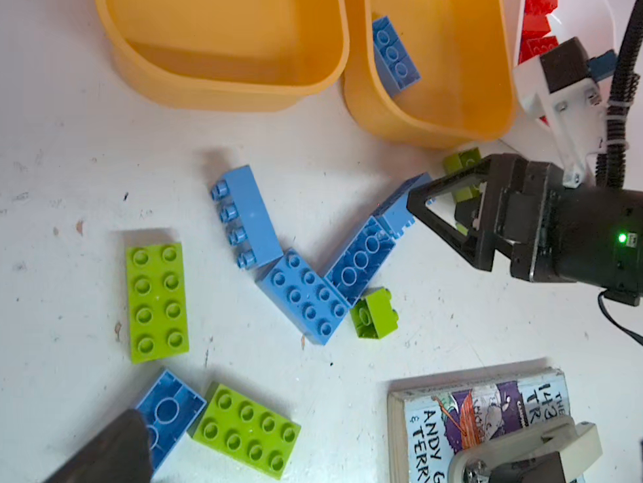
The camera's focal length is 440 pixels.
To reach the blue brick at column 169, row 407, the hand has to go left.
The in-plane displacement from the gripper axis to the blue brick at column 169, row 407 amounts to 112 mm to the left and 137 mm down.
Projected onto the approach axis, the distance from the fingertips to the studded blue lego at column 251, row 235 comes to 189 mm.
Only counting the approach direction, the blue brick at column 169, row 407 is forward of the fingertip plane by 117 mm.
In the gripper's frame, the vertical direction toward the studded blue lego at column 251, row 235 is down.
